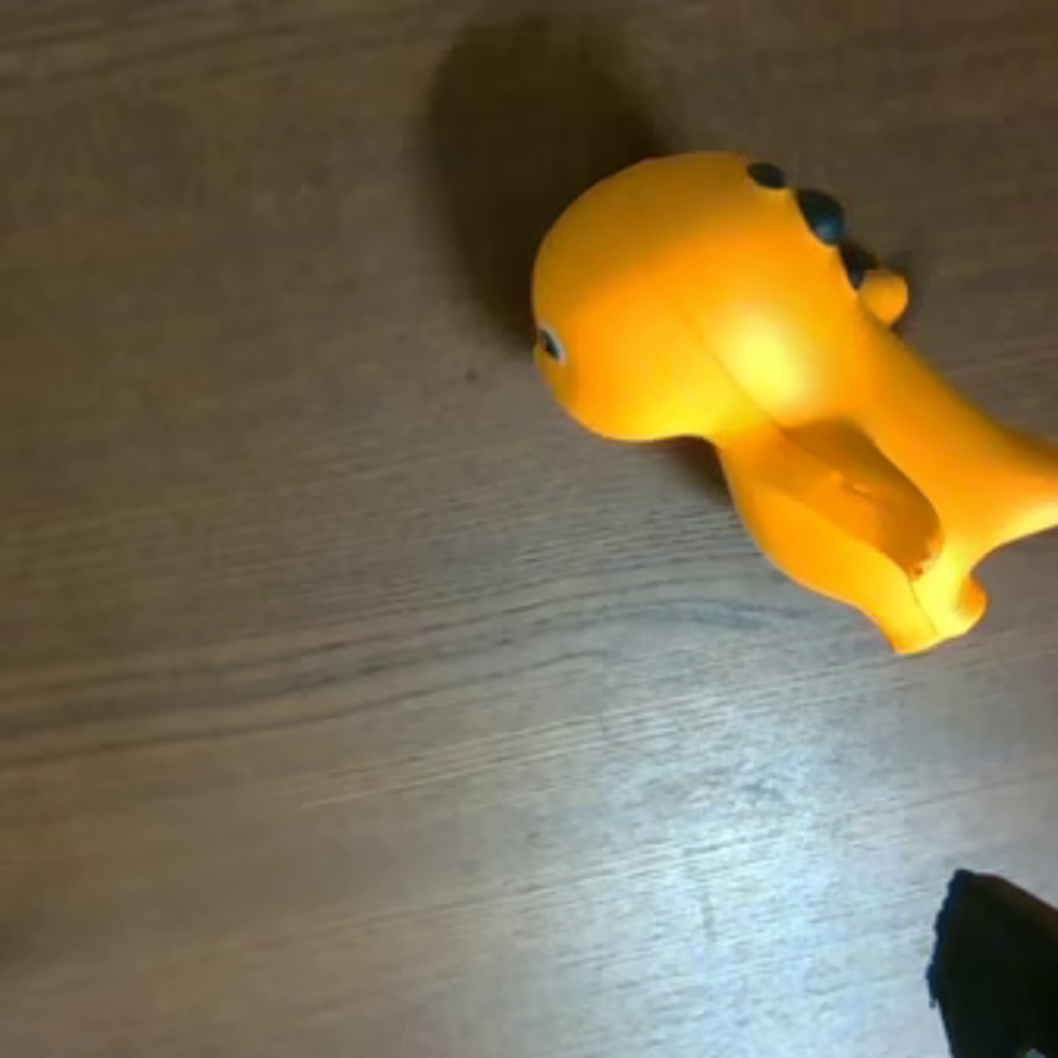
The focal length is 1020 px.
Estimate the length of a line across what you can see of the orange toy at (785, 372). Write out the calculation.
Physical size ~ 12.7 cm
Endpoints: (573, 206), (1003, 543)
Size in the image = sqrt((1003 - 573)**2 + (543 - 206)**2) = 546 px
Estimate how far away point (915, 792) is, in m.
0.33
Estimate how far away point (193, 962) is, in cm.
30.9
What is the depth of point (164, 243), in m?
0.25
